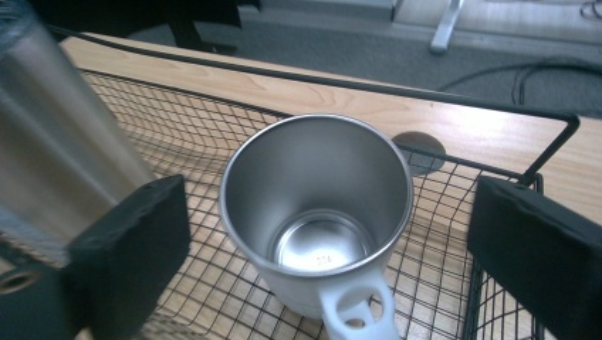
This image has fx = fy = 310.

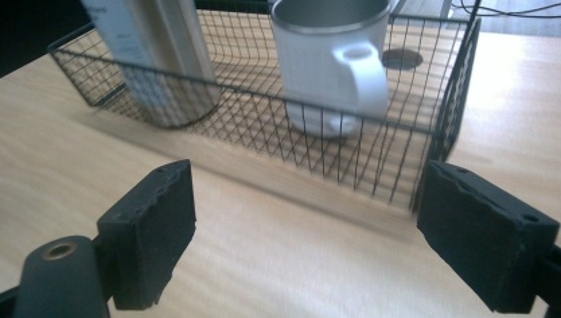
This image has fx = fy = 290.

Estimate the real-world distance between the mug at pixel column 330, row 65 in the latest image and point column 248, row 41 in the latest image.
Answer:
Around 10.2 inches
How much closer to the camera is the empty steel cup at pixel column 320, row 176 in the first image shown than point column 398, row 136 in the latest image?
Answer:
2.3 inches
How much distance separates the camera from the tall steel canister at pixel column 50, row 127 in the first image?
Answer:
Around 5.7 inches
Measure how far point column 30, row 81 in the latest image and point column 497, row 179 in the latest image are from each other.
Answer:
Around 23.3 inches
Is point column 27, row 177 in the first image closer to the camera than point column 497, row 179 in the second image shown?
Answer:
Yes
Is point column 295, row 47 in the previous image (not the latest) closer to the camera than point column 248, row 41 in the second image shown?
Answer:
No
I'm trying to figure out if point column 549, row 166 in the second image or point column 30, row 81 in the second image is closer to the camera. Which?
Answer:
Point column 549, row 166 in the second image
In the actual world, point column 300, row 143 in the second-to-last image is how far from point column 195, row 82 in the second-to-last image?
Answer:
Around 9.9 inches
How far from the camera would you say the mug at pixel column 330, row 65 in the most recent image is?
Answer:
Around 7.7 inches
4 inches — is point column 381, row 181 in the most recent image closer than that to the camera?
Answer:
No
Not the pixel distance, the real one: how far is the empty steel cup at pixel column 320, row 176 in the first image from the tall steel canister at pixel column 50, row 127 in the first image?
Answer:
Around 5.6 inches
